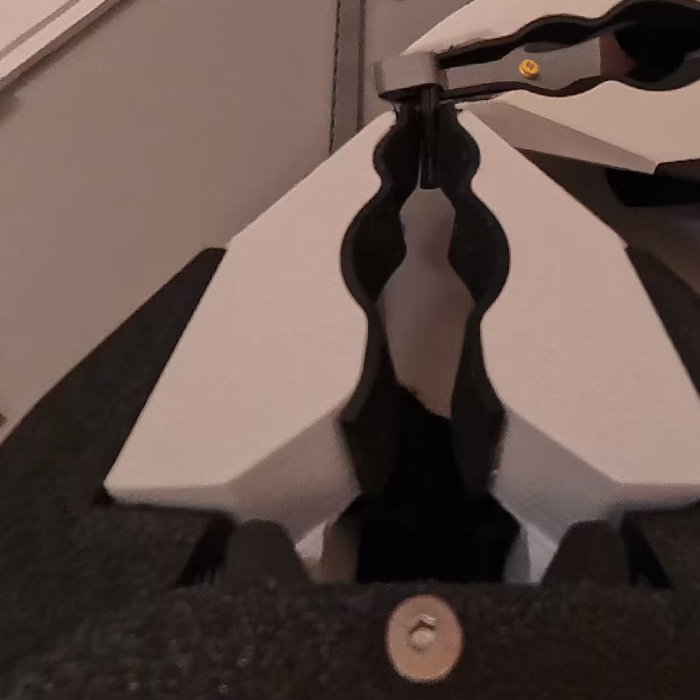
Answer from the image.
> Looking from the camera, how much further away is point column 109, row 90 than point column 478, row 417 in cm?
Depth difference is 11.6 centimetres.
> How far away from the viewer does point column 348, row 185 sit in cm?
It's roughly 10.7 centimetres from the lens.
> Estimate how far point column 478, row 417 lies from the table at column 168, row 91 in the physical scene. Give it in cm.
Roughly 16.9 centimetres in a straight line.
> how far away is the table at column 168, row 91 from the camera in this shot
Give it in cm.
20.0 centimetres from the camera.
